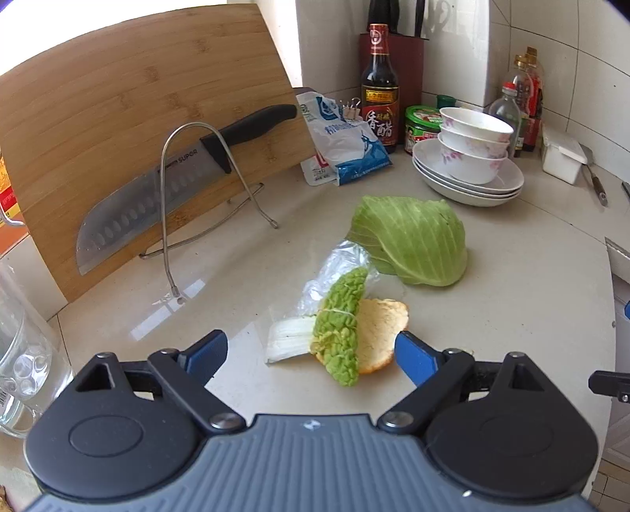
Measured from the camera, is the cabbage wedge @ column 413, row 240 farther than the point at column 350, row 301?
yes
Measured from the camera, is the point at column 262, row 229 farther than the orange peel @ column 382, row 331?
yes
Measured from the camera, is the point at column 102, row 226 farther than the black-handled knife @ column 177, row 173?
no
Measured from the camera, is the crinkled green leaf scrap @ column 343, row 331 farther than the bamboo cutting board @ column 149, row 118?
no
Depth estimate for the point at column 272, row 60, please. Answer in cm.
31.4
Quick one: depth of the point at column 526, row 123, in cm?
46.7
